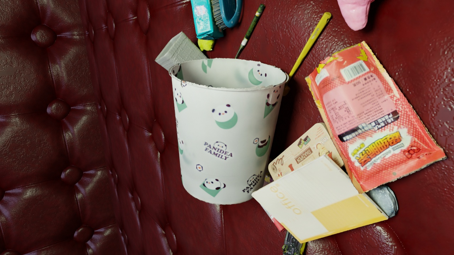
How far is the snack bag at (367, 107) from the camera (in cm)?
49.3
